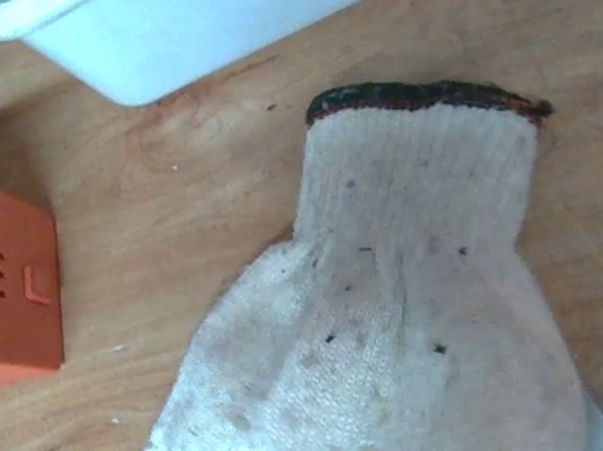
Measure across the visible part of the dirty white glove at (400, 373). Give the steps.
Actual size ≈ 10.4 cm
Endpoints: (180, 373), (574, 373)
Size in the image = 574 - 180 = 394 px
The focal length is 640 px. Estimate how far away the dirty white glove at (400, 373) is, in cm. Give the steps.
Distance from the camera = focal length · actual size / size in the image = 640 · 10.4 / 394 = 16.9 cm
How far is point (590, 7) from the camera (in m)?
0.180
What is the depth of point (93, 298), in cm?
22.2
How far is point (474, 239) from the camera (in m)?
0.156
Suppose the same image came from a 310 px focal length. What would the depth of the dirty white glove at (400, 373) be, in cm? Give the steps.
Distance from the camera = focal length · actual size / size in the image = 310 · 10.4 / 394 = 8.2 cm
